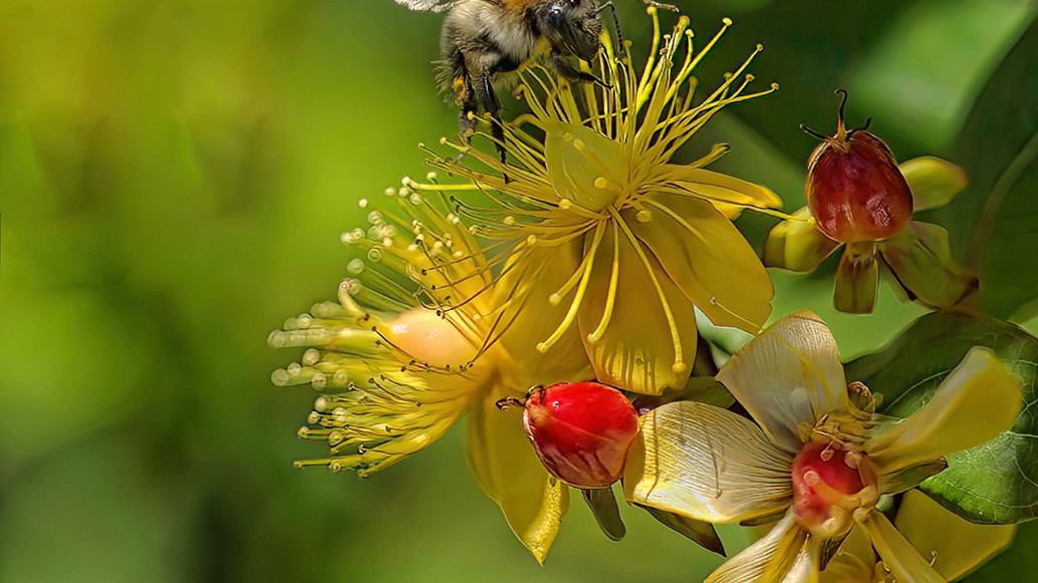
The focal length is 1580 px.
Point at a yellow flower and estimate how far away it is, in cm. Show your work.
Location: (622, 210)
Endpoints: (594, 59), (673, 385)
Size in pixels = sqrt((673 - 594)**2 + (385 - 59)**2) = 335 px
Real size ~ 2.5 cm
Depth = focal length * real size / size in pixels = 1580 * 2.5 / 335 = 11.8 cm
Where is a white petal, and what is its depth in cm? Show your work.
Location: (708, 465)
Endpoints: (631, 449), (792, 487)
Size in pixels = sqrt((792 - 631)**2 + (487 - 449)**2) = 165 px
Real size ~ 1.1 cm
Depth = focal length * real size / size in pixels = 1580 * 1.1 / 165 = 10.5 cm
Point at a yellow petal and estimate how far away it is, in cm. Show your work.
Location: (635, 320)
Endpoints: (608, 225), (658, 392)
Size in pixels = sqrt((658 - 608)**2 + (392 - 225)**2) = 174 px
Real size ~ 1.2 cm
Depth = focal length * real size / size in pixels = 1580 * 1.2 / 174 = 10.9 cm
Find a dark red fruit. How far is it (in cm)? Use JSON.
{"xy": [856, 187], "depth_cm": 10.5}
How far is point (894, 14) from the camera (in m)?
0.143
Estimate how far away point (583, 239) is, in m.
0.123
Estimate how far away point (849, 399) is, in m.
0.106
